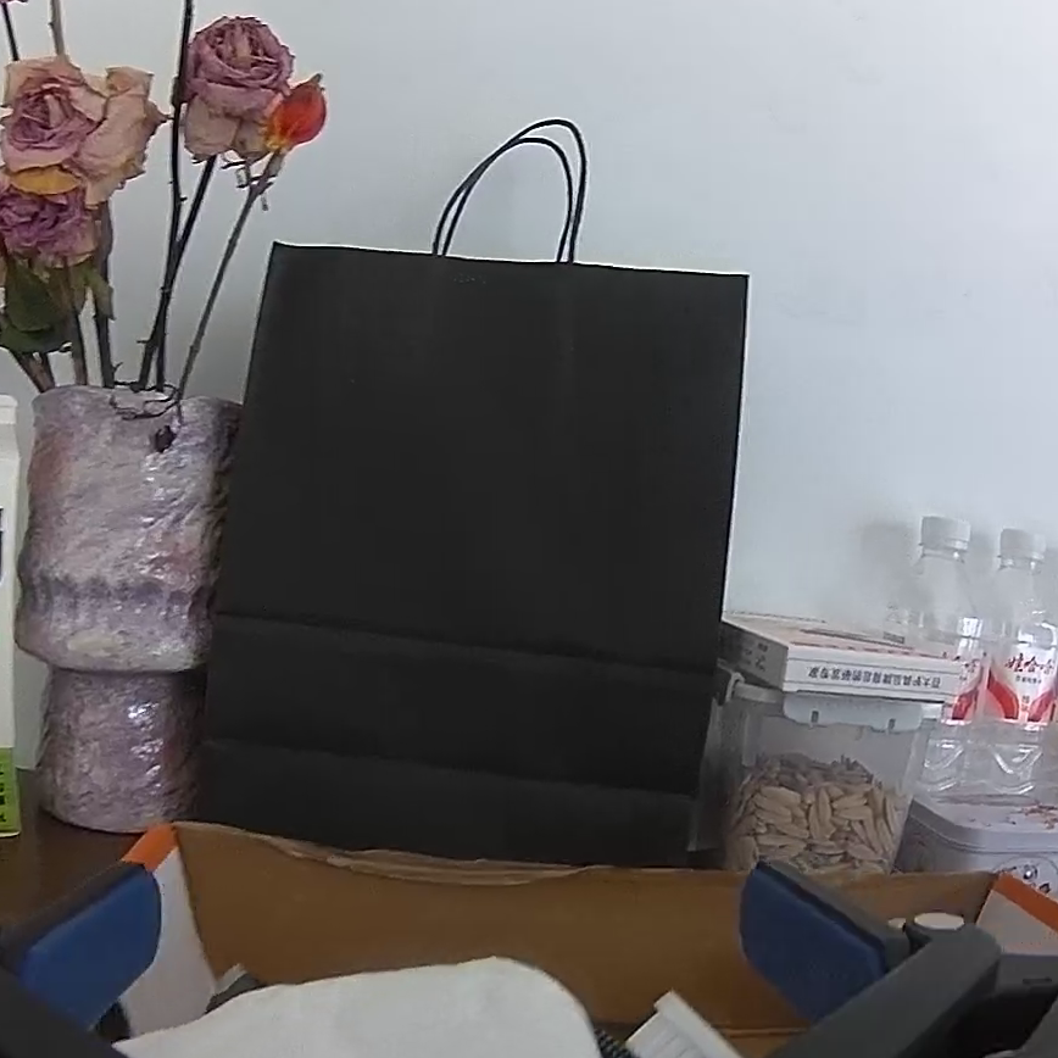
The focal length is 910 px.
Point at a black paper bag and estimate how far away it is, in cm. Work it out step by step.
Pixel: (483, 561)
Edges: (234, 468), (729, 516)
Size in pixels = √((729 - 234)² + (516 - 468)²) = 497 px
Actual size ≈ 24.9 cm
Distance from the camera = focal length · actual size / size in pixels = 910 · 24.9 / 497 = 45.6 cm
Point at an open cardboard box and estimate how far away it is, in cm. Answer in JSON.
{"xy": [579, 908], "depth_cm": 30.9}
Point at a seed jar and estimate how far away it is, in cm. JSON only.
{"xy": [817, 783], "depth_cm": 44.1}
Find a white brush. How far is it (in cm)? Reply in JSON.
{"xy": [684, 1050], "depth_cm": 18.0}
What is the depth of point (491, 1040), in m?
0.175
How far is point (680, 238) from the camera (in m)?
0.528
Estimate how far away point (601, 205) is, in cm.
52.8
